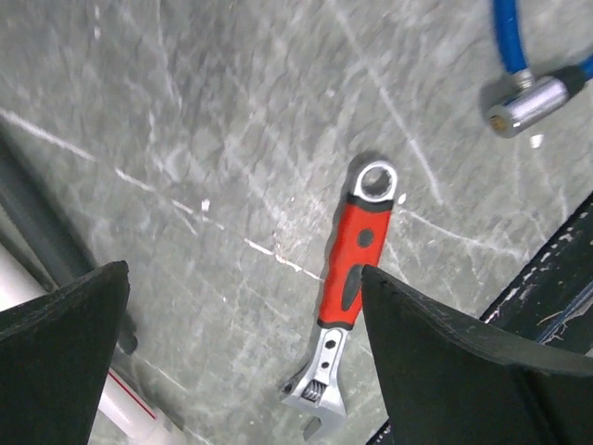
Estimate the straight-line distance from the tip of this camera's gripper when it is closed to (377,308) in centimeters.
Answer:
4.9

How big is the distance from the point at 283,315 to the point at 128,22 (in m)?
0.229

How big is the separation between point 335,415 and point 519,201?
0.232 m

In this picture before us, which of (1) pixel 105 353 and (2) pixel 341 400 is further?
(2) pixel 341 400

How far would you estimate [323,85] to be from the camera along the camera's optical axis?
25.9 cm

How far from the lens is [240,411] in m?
0.346

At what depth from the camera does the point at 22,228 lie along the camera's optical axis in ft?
0.758

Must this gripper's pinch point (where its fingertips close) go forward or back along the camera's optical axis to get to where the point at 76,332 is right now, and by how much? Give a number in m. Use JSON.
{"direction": "back", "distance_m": 0.046}

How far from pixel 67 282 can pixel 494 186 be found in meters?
0.313

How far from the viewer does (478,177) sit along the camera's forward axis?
1.013 feet

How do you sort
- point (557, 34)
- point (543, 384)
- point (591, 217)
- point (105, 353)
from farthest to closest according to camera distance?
1. point (591, 217)
2. point (557, 34)
3. point (105, 353)
4. point (543, 384)

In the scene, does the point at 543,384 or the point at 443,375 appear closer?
the point at 543,384

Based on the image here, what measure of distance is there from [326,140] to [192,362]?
20.4cm

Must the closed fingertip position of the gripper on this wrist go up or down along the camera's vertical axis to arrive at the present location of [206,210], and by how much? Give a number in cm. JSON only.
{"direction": "up", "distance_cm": 2.6}

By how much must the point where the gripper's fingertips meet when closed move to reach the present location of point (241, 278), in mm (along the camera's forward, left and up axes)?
(150, 22, -24)

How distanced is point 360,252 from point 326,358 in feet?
0.327

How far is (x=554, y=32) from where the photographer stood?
0.280 m

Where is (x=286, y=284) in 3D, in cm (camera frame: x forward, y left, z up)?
(30.8, 0.8, -4.7)

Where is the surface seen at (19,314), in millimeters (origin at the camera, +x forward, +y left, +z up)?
(88, 65, -22)

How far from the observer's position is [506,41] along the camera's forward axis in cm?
26.5

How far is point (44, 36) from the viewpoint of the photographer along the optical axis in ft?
0.705

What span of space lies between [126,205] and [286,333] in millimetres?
161

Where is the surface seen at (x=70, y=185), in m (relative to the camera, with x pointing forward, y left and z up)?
(0.247, 0.147, 0.024)

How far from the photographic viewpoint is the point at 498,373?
6.7 centimetres

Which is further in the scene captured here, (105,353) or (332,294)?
(332,294)

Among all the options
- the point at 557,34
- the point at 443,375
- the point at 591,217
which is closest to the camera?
the point at 443,375

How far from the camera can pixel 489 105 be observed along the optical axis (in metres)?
0.289
